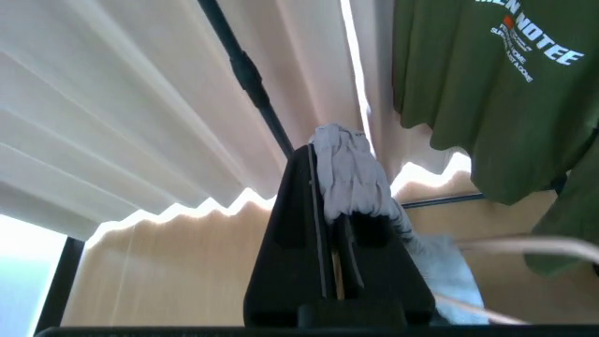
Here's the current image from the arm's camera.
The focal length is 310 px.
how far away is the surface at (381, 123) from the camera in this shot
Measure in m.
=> Approx. 0.768m.
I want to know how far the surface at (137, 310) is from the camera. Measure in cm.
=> Approx. 124.9cm.
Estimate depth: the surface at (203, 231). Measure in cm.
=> Approx. 132.6cm.
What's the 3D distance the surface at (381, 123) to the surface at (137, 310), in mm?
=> Approx. 1233mm.
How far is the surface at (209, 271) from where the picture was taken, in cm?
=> Approx. 123.2cm.
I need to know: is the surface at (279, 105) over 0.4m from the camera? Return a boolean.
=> True
